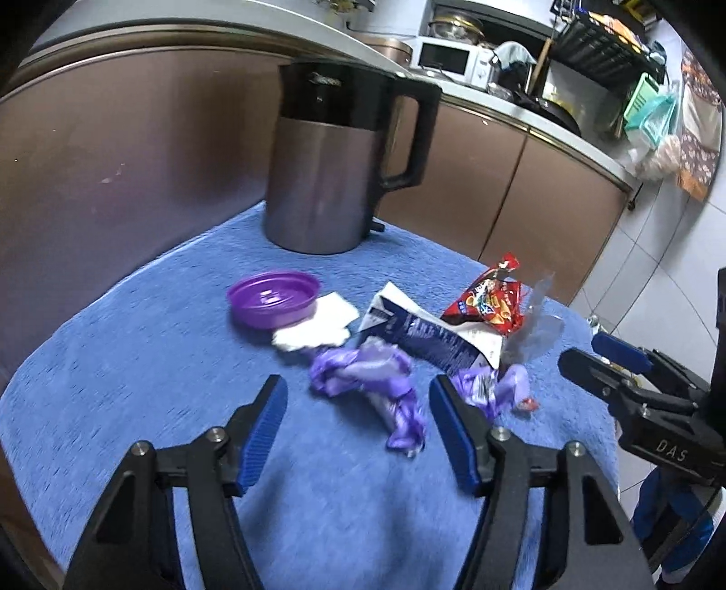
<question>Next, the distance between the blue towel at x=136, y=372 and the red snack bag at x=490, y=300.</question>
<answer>31.4 centimetres.</answer>
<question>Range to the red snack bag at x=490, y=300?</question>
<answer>23.2 centimetres.</answer>
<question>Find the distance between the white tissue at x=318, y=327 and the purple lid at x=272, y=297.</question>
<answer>5.9 centimetres.</answer>
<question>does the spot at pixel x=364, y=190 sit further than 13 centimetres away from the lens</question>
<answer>Yes.</answer>
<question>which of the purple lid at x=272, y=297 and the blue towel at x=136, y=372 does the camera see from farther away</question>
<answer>The purple lid.</answer>
